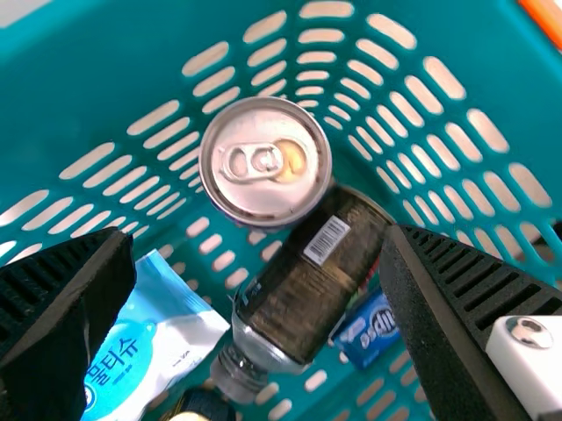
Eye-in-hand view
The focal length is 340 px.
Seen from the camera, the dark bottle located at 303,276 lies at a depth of 22.4 centimetres.
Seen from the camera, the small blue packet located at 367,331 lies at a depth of 26.7 centimetres.
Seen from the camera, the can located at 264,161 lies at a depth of 14.1 centimetres.
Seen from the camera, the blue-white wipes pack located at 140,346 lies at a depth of 22.4 centimetres.
